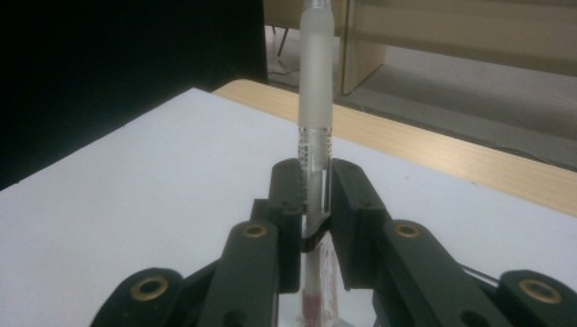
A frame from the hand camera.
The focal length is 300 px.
The surface at (498, 29) and the pen at (316, 128) sit about 150.2 centimeters from each other.
The surface at (26, 202) and the surface at (87, 150) sit about 8.4 centimeters from each other.
The surface at (162, 241) and the surface at (104, 235) sit about 5.6 centimeters from each other.
The surface at (430, 82) and the surface at (317, 37) sit about 207.6 centimeters from each other.
The surface at (162, 241) and the pen at (316, 128) differ in depth, and the closer of them is the pen at (316, 128).
The scene depth at the surface at (317, 37) is 8.5 centimeters.
The distance from the camera to the surface at (87, 150) is 35.6 centimeters.
